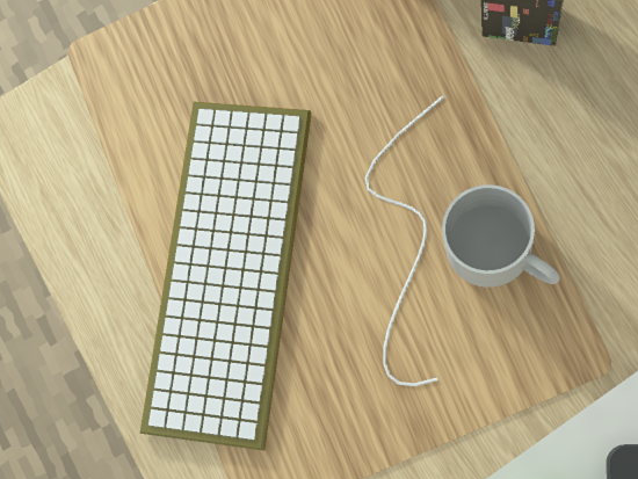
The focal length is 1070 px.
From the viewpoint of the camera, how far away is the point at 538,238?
1.08 metres

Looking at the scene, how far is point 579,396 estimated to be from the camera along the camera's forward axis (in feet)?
3.43

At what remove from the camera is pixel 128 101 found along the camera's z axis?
1.19 meters

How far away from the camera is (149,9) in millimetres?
1206

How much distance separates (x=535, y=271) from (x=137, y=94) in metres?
0.48

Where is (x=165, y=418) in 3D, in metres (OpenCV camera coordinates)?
(-0.157, 0.182, 1.088)

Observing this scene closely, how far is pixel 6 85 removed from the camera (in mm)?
2021

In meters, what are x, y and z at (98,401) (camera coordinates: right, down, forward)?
(-0.385, 0.283, 1.861)

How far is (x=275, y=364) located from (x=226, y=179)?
204 mm

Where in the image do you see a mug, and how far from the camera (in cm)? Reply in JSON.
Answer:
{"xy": [492, 238], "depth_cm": 108.5}

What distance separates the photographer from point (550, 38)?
3.634ft

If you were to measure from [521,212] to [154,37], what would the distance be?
0.46m

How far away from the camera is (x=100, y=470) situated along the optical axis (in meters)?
1.83

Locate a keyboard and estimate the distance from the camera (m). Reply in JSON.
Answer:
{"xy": [227, 275], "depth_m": 1.108}

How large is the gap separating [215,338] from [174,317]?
49mm

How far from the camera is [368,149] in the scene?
1130 millimetres
